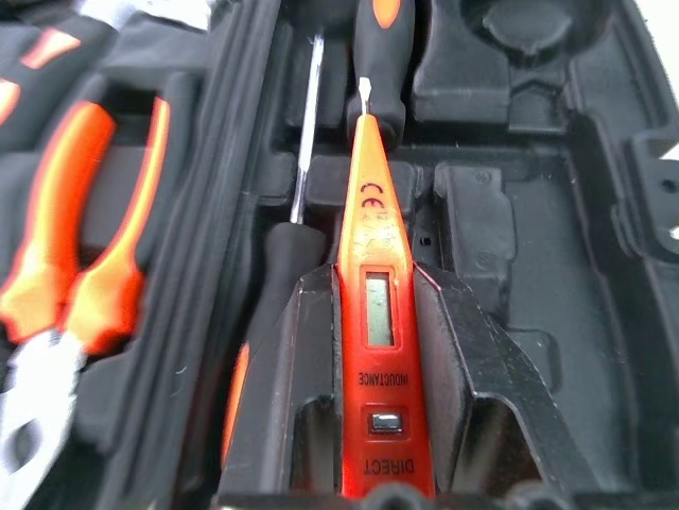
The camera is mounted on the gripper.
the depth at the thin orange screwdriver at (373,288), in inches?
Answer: 3.4
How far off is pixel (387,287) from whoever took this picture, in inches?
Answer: 3.4
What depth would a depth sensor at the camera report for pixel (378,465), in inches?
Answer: 2.9
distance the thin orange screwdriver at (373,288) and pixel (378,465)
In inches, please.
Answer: 1.3
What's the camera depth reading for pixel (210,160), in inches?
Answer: 5.4
